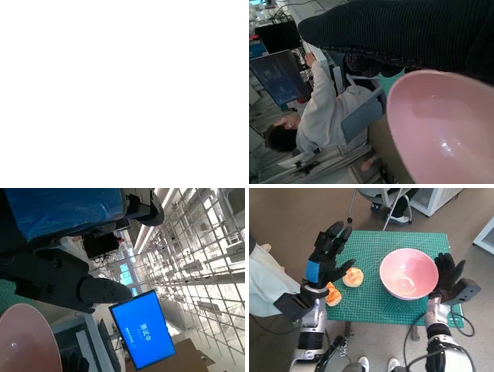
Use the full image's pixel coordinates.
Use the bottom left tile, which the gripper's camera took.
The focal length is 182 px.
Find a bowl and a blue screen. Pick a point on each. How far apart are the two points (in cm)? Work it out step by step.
Bowl: pixel (23, 342), depth ≈ 33.8 cm
Blue screen: pixel (141, 335), depth ≈ 123.4 cm
Difference across the image ≈ 44.1 cm
Depth difference = 123.4 − 33.8 = 89.6 cm
Total distance = √(difference across the image² + depth difference²) = √(44.1² + 89.6²) = 99.9 cm
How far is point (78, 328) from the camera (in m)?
1.11
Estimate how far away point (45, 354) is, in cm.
34.8
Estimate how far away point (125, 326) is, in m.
1.21
